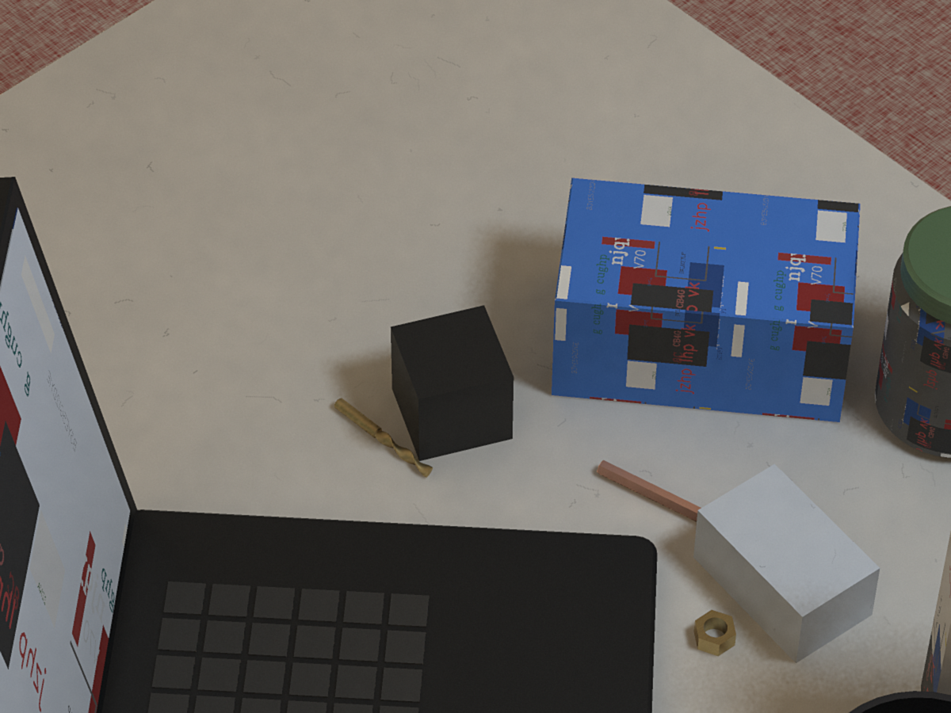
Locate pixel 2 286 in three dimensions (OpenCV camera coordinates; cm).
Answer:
(-17.8, -2.6, 121.1)

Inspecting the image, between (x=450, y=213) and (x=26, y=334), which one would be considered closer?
(x=26, y=334)

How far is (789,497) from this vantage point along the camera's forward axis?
1369mm

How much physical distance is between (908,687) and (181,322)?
0.375m

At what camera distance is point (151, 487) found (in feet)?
4.636

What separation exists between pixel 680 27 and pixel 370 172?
18.2cm

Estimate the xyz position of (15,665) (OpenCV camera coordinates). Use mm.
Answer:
(-173, 116, 1205)

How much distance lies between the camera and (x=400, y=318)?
1477 millimetres

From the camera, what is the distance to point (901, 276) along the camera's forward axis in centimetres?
137.2

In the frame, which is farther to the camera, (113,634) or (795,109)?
(795,109)

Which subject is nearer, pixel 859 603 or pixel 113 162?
pixel 859 603

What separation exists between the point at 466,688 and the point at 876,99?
1201 millimetres

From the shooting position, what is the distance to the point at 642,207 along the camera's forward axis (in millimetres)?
1432

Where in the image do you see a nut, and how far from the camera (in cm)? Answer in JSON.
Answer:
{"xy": [716, 623], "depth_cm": 136.2}

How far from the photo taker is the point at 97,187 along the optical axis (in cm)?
152.9

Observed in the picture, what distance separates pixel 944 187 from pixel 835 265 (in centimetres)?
99.6

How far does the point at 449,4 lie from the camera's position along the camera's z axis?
1.611 m

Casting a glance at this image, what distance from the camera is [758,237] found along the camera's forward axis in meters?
1.420
